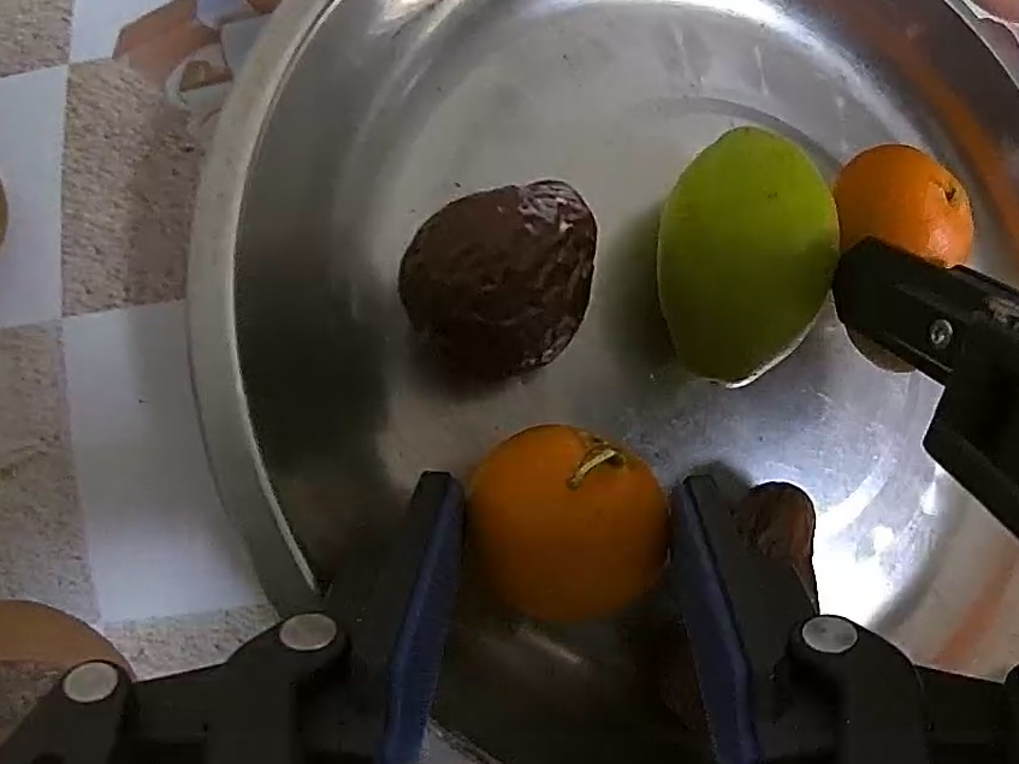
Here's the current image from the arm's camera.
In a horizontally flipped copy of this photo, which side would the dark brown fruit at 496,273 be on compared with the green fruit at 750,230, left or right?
right
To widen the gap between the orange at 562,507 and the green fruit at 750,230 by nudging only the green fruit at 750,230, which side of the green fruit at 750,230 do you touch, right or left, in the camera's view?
left
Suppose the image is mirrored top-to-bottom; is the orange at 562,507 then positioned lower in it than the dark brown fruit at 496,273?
no
